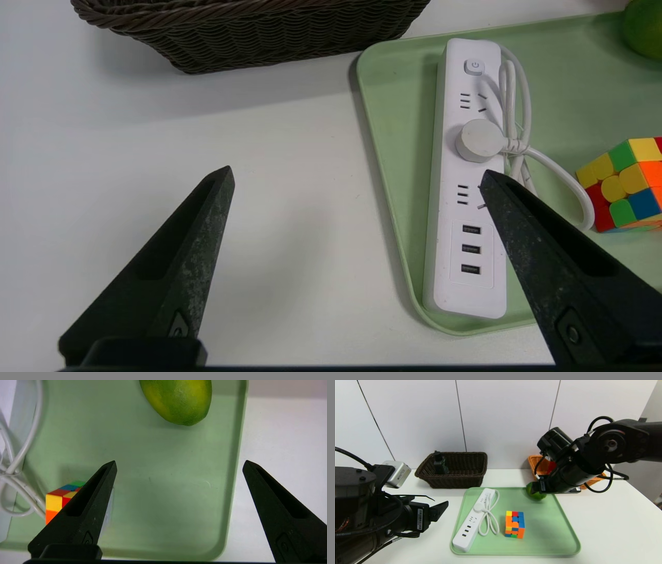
Along the viewing direction, how far away is the coloured puzzle cube at pixel 623,183?
[A] 23.6 centimeters
[B] 86.4 centimeters
[C] 45.2 centimeters
[D] 12.3 centimeters
Answer: A
Please tell me the depth of the white power strip at pixel 465,206 as seen from the camera.
[A] 47.4 centimeters
[B] 183.5 centimeters
[C] 24.1 centimeters
[D] 93.3 centimeters
Answer: C
Is the spot at 187,178 less than 10 centimeters away from where the picture was taken?
[A] No
[B] Yes
Answer: A
How much distance lies between the coloured puzzle cube at pixel 623,183 and the white power strip at pixel 465,206, point to point?
[A] 2.5 centimeters
[B] 5.4 centimeters
[C] 11.3 centimeters
Answer: C
Could you check which is nearer to the camera, the spot at 408,307 or the spot at 240,166?
[A] the spot at 240,166
[B] the spot at 408,307
Answer: B
Quick one: depth of the spot at 380,145?
[A] 29.6 centimeters
[B] 97.0 centimeters
[C] 65.3 centimeters
[D] 44.0 centimeters
Answer: A
Of the spot at 325,255 and the spot at 353,106, which has the smaller depth?
[A] the spot at 325,255
[B] the spot at 353,106
Answer: A
